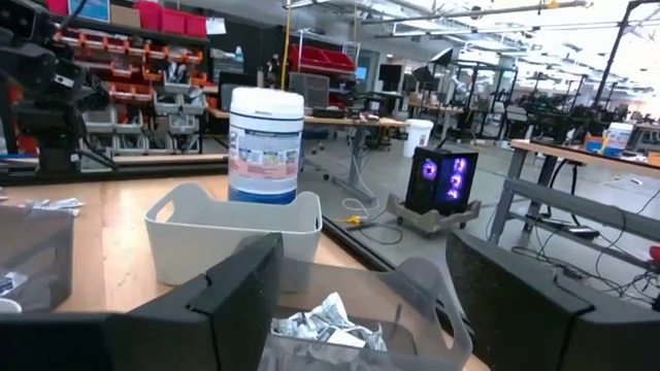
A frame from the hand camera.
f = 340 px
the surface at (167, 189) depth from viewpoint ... 68.6 cm
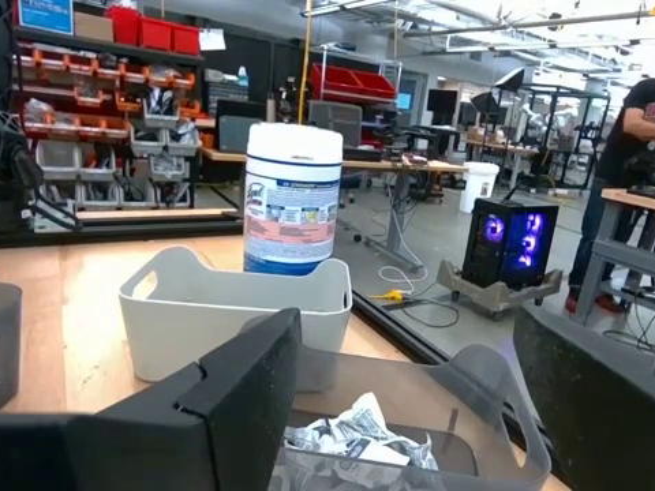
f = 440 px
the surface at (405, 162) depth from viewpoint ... 325.0 cm
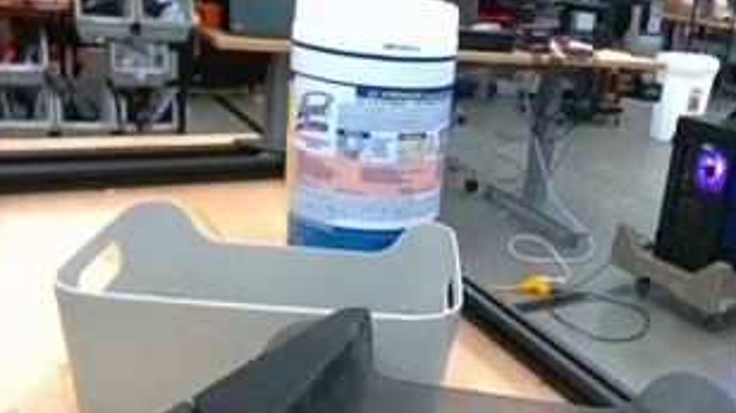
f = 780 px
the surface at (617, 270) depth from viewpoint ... 303.9 cm
